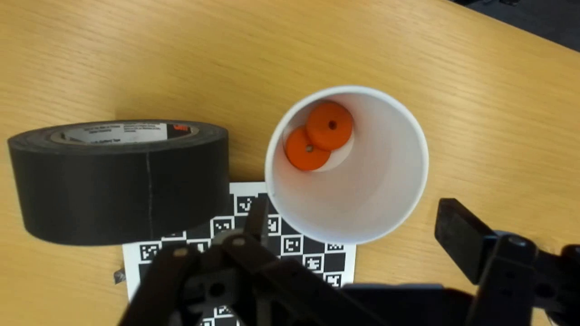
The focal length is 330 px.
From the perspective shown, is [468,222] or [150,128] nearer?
[468,222]

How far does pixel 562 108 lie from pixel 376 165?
192 millimetres

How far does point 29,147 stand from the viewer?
0.164m

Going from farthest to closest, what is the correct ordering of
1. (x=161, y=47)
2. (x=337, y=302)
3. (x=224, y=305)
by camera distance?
(x=161, y=47) → (x=224, y=305) → (x=337, y=302)

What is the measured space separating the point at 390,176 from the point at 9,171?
0.982ft

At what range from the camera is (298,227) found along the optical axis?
0.184 meters

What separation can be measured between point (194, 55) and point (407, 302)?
0.772ft

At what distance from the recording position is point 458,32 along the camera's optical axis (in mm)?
266

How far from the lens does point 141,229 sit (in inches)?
6.70

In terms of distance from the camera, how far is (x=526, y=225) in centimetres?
31.8

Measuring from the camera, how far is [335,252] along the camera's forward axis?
0.993 feet

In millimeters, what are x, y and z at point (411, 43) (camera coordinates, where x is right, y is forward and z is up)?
(96, 266, 98)

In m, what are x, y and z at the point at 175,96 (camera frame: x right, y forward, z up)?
(-0.093, 0.266, 0.055)

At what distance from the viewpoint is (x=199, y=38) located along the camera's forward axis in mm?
256

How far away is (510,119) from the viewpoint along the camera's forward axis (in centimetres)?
28.9

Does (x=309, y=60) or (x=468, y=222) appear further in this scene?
(x=309, y=60)

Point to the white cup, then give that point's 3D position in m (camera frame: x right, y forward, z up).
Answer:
(384, 180), at (0.060, 0.215, -0.010)

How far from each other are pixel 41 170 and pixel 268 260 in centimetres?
13.2
